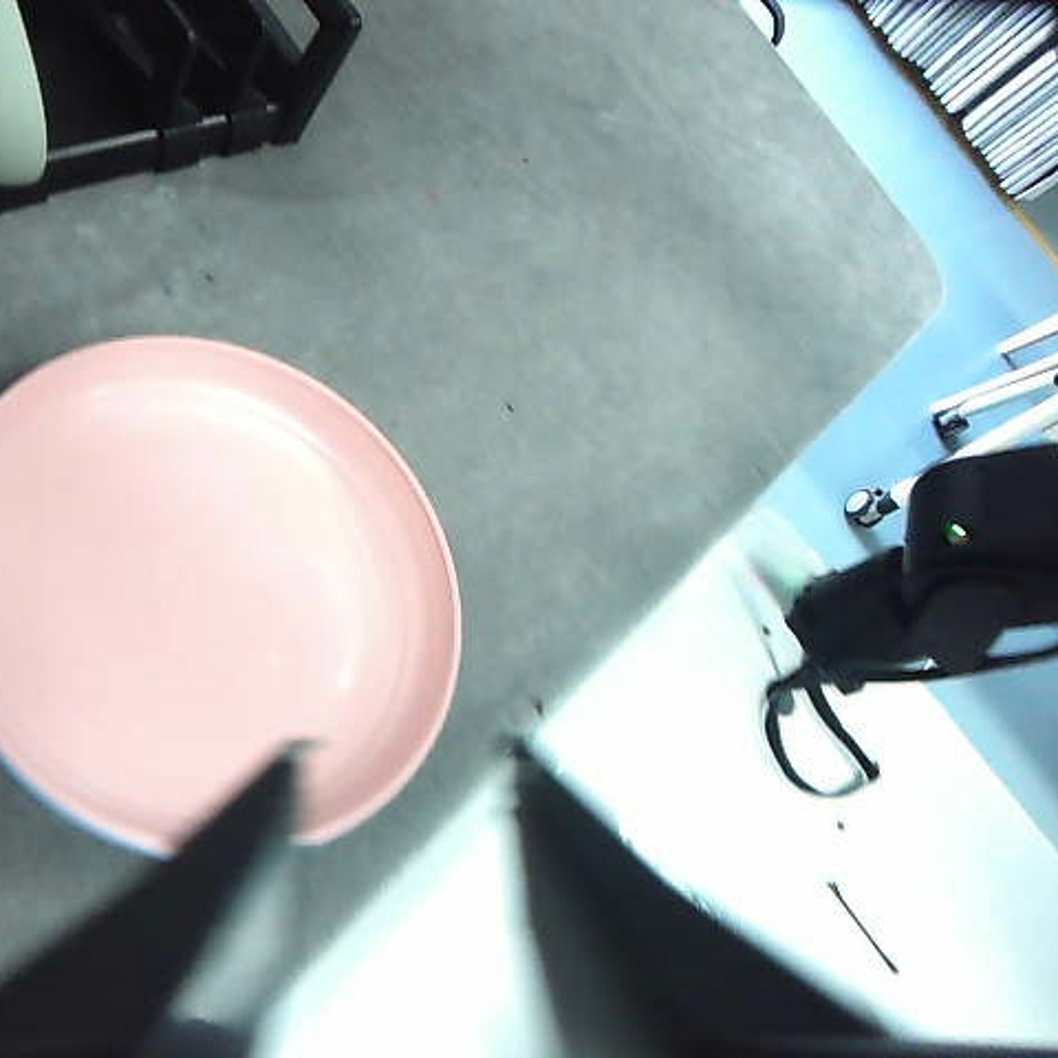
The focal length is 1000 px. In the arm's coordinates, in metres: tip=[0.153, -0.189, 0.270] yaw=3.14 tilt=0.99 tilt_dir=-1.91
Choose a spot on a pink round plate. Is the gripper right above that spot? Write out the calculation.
Pink round plate: pixel (195, 583)
Going straight down, the gripper lands at: (55, 1001)
Offset right in the image ≈ 0.025 m
Offset up in the image ≈ 0.147 m
Image right, in the arm's axes = (cos(yaw), sin(yaw)) = (cos(3.14), sin(3.14)) = (-1.000, 0.002)
Image up, in the arm's axes = (-sin(yaw), cos(yaw)) = (-0.002, -1.000)
Move = offset right × image right + offset up × image up = 0.025 × (-1.000, 0.002) + 0.147 × (-0.002, -1.000) = (-0.025, -0.147) m
Target = tip + move = (0.153, -0.189) + (-0.025, -0.147) = (0.128, -0.336) m
Distance to move = √((-0.025)² + (-0.147)²) = 0.149 m
Lined up (within 0.02 m)? 0.149 ≥ 0.02, so no
